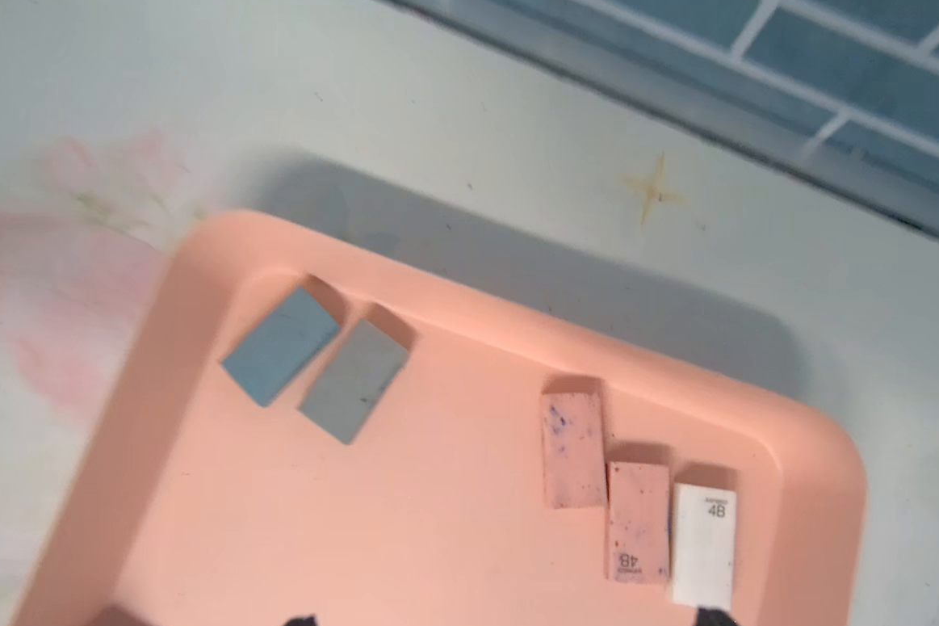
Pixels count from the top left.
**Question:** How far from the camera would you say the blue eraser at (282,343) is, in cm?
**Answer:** I'd estimate 23.9 centimetres.

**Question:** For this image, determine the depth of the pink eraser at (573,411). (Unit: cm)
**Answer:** Roughly 24.3 centimetres.

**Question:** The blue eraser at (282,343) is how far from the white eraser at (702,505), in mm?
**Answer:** About 197 millimetres.

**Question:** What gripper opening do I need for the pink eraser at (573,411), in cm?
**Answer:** About 2.6 centimetres.

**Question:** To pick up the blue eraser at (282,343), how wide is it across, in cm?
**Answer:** I'd say 2.6 centimetres.

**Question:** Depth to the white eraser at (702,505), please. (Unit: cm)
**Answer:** About 24.2 centimetres.

